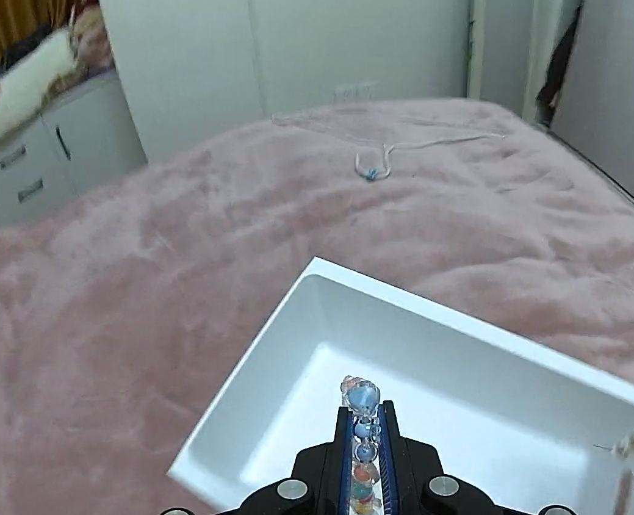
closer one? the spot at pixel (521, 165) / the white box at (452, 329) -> The white box at (452, 329)
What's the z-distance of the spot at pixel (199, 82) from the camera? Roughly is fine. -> 973 millimeters
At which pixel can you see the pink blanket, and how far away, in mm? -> (80, 329), 357 millimeters
